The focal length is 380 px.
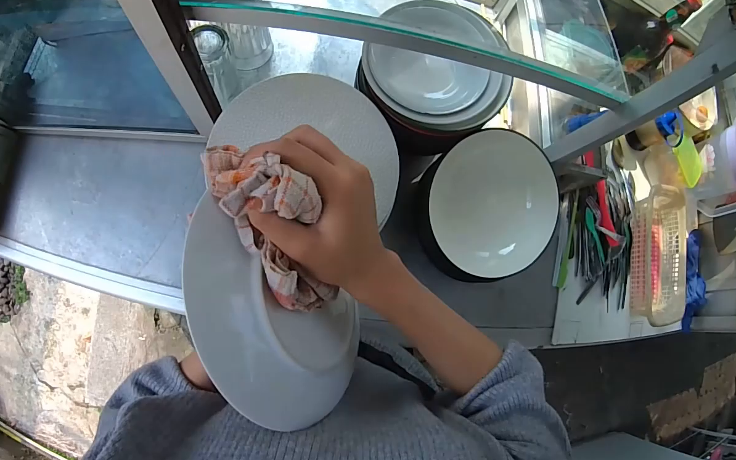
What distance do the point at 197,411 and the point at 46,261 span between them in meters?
0.39

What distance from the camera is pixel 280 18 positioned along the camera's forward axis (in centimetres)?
25.3

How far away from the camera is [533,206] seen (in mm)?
454

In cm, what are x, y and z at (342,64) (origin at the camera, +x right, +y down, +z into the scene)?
(-3.5, -24.8, 53.5)

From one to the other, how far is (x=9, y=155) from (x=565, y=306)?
3.096 feet

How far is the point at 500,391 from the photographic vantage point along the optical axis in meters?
0.31

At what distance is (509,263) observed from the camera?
0.46 metres

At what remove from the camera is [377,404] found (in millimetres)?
320

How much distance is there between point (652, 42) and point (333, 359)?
767mm

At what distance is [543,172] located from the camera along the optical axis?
0.45 metres

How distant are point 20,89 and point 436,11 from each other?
676 millimetres

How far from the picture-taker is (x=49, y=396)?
1.31 meters

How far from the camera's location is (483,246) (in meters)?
0.46

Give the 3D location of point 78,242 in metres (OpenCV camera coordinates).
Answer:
(-0.408, 0.032, 0.431)

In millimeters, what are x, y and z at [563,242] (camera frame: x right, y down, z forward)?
(324, 29, 570)

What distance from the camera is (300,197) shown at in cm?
20.1
